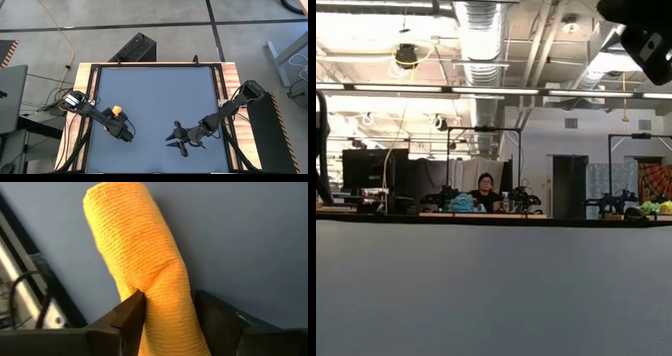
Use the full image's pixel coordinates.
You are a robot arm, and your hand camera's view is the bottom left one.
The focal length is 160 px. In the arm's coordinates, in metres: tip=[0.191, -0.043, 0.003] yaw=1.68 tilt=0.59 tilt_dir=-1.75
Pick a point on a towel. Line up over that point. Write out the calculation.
Towel: pixel (144, 274)
Spot straight below the gripper: (169, 297)
Gap right in the picture ≈ -0.006 m
Gap up in the picture ≈ 0.020 m
Picture right, in the arm's axes = (cos(yaw), sin(yaw)) = (cos(1.68), sin(1.68)) = (-0.109, 0.994)
Picture up, in the arm's axes = (-sin(yaw), cos(yaw)) = (-0.994, -0.109)
Move = gap right · picture right + gap up · picture up = -0.006 · (-0.109, 0.994) + 0.020 · (-0.994, -0.109) = (-0.019, -0.008) m
Target = tip + move = (0.191, -0.043) + (-0.019, -0.008) = (0.172, -0.051) m
Distance to move = √((-0.019)² + (-0.008)²) = 0.021 m
Lined up already (within 0.02 m)? 0.021 ≥ 0.02, so no
